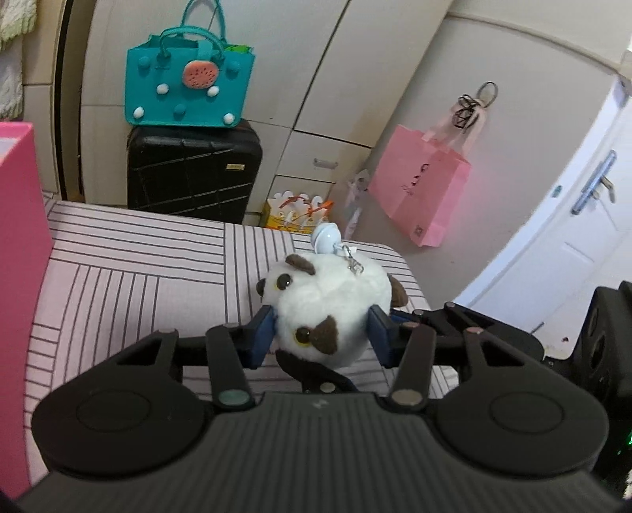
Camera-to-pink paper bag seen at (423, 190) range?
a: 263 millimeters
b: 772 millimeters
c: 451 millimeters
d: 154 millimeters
b
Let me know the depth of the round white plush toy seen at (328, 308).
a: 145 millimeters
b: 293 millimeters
a
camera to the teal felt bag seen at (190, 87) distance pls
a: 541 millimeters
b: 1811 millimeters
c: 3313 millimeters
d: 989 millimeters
a
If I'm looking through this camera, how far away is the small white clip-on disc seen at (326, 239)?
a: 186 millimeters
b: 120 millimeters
a
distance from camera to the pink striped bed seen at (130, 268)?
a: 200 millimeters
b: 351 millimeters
a
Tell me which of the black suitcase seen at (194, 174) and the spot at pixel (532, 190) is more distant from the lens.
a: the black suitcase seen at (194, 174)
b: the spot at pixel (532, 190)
a
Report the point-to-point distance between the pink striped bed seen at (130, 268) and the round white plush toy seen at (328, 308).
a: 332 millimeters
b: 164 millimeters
b
